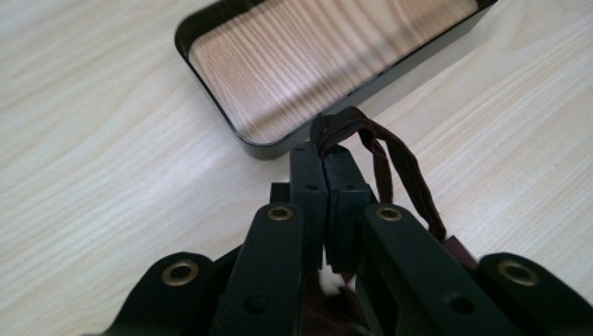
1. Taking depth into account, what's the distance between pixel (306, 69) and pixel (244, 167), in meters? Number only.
0.076
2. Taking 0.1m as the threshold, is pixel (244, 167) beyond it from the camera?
yes
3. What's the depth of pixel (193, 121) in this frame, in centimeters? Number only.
19.8
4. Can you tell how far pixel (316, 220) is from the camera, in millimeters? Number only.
86
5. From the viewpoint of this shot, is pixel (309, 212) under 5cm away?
no
